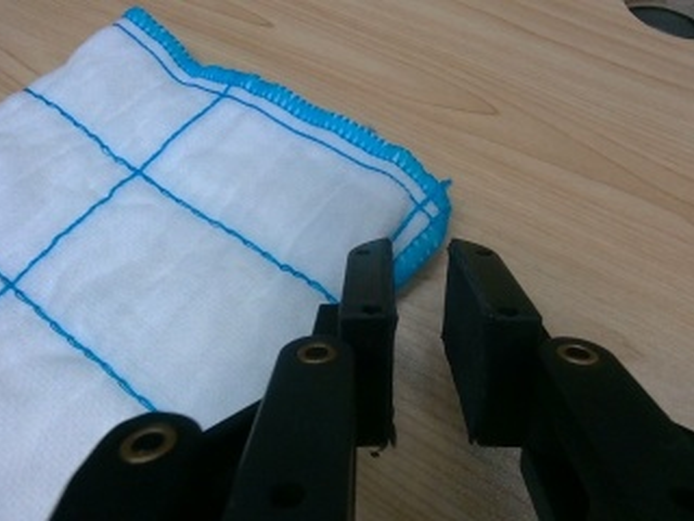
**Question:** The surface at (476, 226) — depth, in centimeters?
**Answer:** 14.1

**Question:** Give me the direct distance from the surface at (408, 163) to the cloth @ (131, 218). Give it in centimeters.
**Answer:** 8.6

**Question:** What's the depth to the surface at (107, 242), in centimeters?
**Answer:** 14.3

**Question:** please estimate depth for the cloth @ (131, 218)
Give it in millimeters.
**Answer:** 146

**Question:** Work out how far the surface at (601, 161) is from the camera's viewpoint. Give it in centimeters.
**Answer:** 15.1

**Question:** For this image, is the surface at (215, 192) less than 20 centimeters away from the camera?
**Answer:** yes

